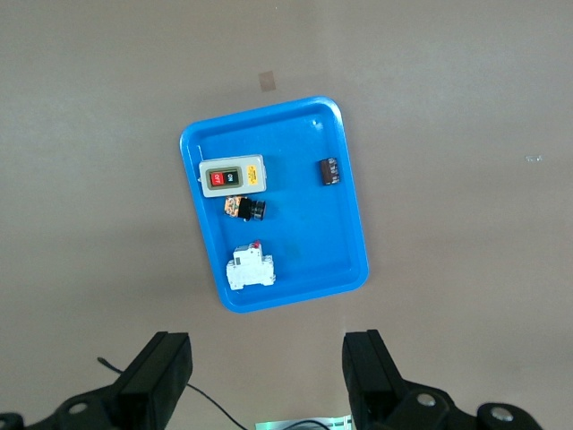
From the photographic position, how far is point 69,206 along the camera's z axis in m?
0.598

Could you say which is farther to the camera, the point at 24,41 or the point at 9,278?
the point at 9,278

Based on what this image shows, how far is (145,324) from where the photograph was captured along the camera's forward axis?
64.3cm

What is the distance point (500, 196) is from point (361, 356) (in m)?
0.577

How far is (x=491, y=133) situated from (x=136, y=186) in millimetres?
617

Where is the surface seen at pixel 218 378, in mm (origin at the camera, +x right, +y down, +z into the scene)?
(-136, 308, 667)

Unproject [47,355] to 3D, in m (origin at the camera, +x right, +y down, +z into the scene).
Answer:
(-0.457, 0.258, 0.651)

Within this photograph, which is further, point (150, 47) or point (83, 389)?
point (83, 389)

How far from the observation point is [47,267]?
24.34 inches

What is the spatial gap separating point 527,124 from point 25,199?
87.4cm

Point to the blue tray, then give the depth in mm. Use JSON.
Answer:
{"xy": [345, 232], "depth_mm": 616}

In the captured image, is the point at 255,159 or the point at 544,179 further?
the point at 544,179

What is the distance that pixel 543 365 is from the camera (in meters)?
0.677

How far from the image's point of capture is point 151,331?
2.119 feet

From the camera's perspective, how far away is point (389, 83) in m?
0.572

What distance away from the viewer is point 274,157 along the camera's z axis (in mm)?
589

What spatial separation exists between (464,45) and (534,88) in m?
0.143

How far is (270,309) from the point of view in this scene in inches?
25.30
